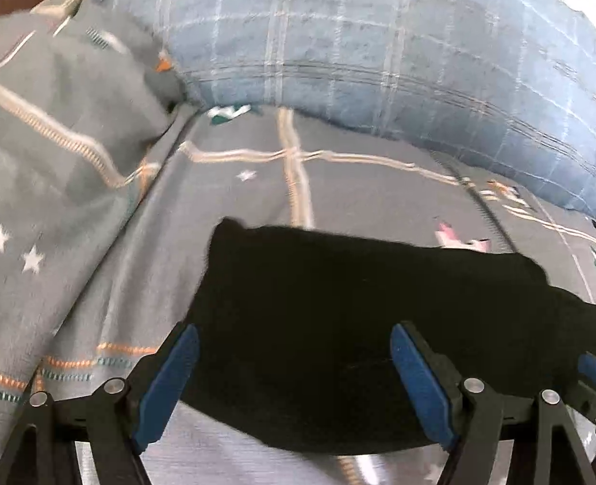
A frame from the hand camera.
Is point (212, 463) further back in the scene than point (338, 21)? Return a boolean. False
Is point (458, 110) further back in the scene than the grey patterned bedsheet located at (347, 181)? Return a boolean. True
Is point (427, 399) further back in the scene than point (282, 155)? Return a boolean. False
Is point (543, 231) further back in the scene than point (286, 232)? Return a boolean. True
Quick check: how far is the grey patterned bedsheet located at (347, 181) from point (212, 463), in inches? 10.7 in
